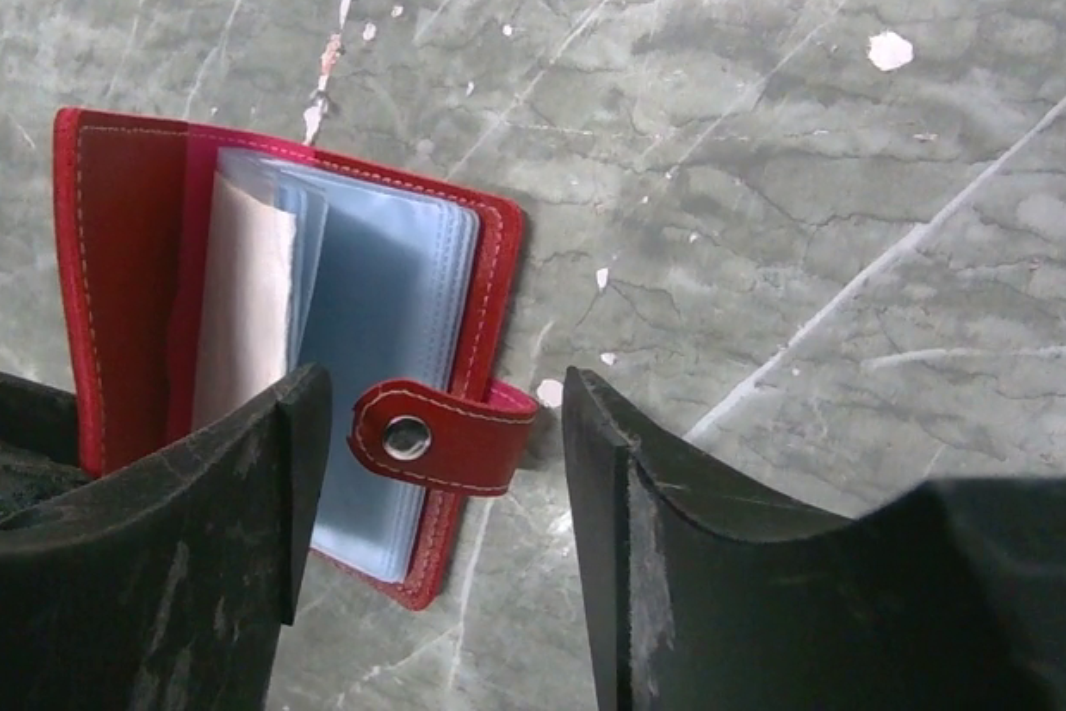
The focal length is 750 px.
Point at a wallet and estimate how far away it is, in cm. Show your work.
Location: (264, 255)
Edges: (62, 298), (531, 422)
Apparent size = √((531 - 62)² + (422 - 298)²) = 485 px
Physical size ≈ 9.3 cm
Distance from the camera = focal length × physical size / apparent size = 750 × 9.3 / 485 = 14.4 cm
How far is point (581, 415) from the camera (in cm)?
11.6
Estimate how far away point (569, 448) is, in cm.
12.6
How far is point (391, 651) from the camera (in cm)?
19.7
